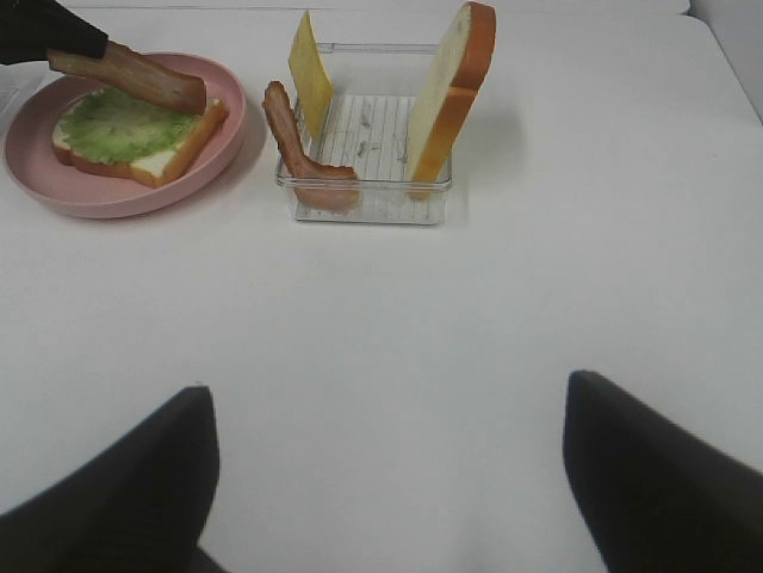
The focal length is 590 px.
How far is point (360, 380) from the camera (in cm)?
38.4
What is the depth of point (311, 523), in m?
0.330
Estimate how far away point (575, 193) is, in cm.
48.4
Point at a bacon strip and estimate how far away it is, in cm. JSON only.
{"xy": [123, 68], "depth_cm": 46.8}
